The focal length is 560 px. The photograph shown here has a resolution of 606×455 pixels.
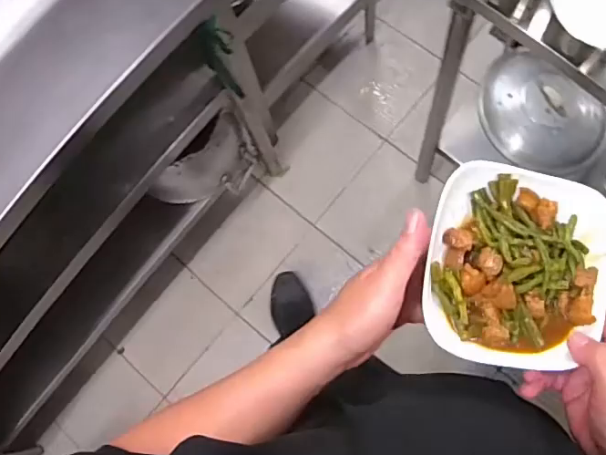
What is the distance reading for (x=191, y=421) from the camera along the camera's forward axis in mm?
411

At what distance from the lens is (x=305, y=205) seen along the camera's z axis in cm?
156.0

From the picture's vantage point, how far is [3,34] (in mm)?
719

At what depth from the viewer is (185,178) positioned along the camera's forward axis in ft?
3.810

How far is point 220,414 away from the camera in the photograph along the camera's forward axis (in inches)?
16.07

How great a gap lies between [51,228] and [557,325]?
2.728ft

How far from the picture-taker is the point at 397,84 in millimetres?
1593

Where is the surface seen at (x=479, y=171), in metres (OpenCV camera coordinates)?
(0.136, -0.042, 0.417)

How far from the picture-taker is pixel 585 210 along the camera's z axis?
1.358 ft

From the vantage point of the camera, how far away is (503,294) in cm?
39.4

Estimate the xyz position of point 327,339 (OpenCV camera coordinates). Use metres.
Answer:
(0.017, 0.080, 0.395)

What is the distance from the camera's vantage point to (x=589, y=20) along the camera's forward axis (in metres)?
0.635

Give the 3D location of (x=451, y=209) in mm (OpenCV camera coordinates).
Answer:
(114, -13, 422)
